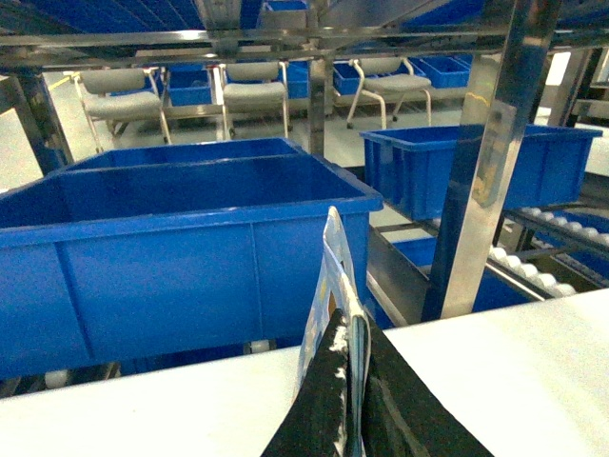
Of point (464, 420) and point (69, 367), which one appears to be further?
point (69, 367)

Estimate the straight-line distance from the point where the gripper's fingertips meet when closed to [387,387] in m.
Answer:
0.03

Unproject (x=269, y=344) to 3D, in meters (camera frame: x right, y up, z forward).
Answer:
(-0.051, -0.133, 0.466)

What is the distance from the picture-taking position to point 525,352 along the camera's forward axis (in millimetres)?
373

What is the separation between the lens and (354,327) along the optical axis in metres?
0.08

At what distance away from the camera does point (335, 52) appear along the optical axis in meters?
0.78

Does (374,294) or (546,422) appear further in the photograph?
(374,294)

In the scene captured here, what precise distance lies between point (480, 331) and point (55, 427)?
40.1 centimetres

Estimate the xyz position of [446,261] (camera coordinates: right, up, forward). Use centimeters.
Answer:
(13.8, -2.7, 39.3)

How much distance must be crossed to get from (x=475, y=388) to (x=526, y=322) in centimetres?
11.3

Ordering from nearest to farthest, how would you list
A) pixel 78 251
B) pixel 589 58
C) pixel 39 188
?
pixel 78 251 → pixel 39 188 → pixel 589 58

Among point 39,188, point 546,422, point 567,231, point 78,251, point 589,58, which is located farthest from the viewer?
point 589,58

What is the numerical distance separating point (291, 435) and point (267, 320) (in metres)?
0.40

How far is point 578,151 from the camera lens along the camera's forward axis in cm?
87.2

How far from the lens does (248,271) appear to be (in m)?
0.42

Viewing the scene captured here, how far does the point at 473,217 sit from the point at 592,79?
990 millimetres

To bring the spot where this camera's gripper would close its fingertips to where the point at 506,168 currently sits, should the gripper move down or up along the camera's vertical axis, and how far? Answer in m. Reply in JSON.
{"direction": "up", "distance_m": 0.081}

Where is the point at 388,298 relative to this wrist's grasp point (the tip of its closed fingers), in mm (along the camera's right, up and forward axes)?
(113, -78, 510)

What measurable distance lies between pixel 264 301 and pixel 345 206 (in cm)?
14.4

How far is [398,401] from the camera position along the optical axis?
0.224ft

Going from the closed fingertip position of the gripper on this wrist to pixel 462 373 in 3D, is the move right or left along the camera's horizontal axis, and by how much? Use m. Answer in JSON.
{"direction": "right", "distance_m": 0.132}

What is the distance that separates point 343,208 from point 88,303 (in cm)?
28.8

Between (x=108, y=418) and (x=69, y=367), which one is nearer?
(x=108, y=418)

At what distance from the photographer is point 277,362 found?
1.209ft

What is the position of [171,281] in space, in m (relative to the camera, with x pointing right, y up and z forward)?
(-0.151, -0.050, 0.413)

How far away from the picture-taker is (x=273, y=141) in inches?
40.66

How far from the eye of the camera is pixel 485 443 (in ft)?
0.99
